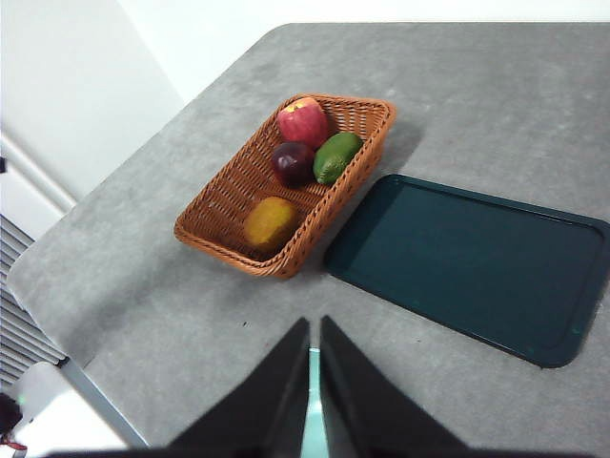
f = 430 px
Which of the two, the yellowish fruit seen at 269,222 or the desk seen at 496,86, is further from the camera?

the desk

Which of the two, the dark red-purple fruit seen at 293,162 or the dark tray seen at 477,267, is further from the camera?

the dark red-purple fruit

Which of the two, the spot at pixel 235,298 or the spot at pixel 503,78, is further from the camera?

the spot at pixel 503,78

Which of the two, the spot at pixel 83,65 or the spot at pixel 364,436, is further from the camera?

the spot at pixel 83,65

